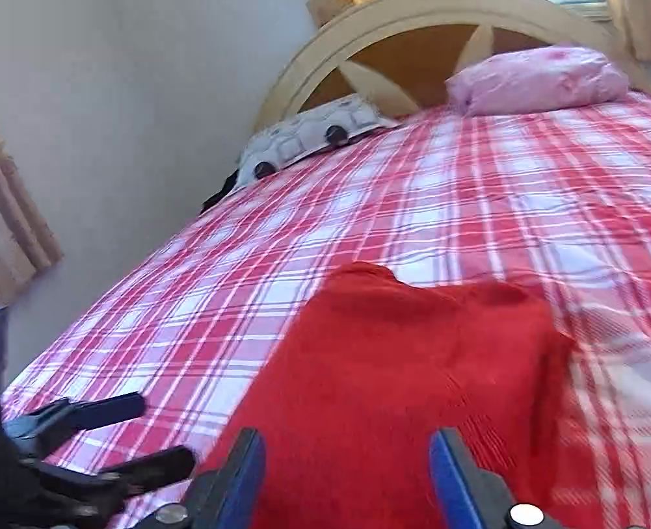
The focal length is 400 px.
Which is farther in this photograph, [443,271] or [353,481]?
[443,271]

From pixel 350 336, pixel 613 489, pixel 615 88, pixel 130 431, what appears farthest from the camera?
pixel 615 88

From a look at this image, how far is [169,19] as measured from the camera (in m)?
1.751

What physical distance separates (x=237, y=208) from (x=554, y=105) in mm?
937

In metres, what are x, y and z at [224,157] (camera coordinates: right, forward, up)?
(-0.527, 2.012, 0.572)

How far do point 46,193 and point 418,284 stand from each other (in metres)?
1.738

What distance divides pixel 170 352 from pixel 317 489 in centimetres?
34.5

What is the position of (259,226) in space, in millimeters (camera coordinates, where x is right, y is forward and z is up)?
(-133, 804, 79)

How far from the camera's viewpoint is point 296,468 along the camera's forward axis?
178 mm

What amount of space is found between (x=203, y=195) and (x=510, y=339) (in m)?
2.131

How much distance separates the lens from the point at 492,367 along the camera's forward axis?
0.203 metres

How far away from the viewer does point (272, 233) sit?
71.7cm

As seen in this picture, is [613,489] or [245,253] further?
[245,253]

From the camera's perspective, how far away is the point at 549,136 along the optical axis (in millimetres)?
711

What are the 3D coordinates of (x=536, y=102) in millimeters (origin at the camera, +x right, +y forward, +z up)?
(585, 970, 491)

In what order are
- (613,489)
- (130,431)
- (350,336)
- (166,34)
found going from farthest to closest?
(166,34) > (130,431) > (350,336) > (613,489)

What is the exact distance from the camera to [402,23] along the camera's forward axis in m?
1.404

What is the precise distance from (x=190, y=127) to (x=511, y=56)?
1.602 meters

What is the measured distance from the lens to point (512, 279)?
0.325 meters

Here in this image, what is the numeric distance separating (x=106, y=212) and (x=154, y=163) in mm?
423

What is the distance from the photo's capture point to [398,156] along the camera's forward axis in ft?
3.014

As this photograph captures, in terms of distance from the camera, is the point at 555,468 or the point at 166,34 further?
the point at 166,34

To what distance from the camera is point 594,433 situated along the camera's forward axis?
16.8 cm
